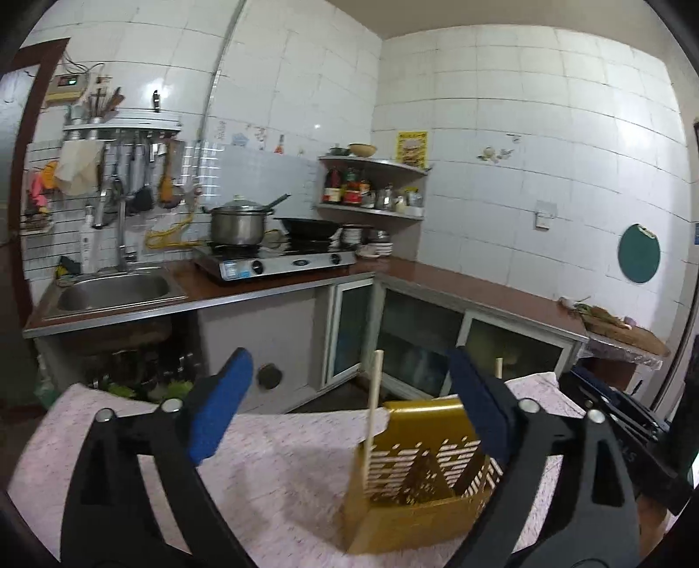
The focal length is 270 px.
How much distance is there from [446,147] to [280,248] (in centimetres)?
130.2

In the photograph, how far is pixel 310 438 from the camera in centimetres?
33.2

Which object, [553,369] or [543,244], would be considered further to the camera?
[543,244]

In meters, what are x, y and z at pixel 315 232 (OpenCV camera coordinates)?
(-0.163, -0.225, 1.295)

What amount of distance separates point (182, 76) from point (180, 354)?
132.5cm

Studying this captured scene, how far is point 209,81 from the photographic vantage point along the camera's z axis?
0.953 m

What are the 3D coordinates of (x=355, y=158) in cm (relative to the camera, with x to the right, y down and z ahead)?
(4.1, -74.7, 156.8)

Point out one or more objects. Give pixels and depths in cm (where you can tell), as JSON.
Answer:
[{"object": "pot", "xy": [238, 223], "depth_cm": 96.8}, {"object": "steel sink", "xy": [114, 291]}, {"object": "pink floral tablecloth", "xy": [262, 472], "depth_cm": 25.9}, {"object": "yellow slotted utensil holder", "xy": [420, 476], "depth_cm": 22.0}, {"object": "gas stove", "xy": [280, 262], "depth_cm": 103.1}, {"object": "wok", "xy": [310, 227], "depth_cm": 127.4}]

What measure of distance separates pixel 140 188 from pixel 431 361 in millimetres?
1581

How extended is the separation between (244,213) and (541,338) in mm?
1290

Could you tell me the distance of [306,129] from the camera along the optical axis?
4.976ft

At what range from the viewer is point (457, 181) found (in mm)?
1605

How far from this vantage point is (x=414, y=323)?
4.419ft

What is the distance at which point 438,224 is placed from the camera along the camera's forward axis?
5.703 feet

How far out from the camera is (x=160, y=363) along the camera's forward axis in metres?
1.011

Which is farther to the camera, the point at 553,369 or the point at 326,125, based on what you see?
the point at 326,125

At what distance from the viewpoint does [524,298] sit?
1228 millimetres

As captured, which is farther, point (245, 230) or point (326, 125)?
point (326, 125)
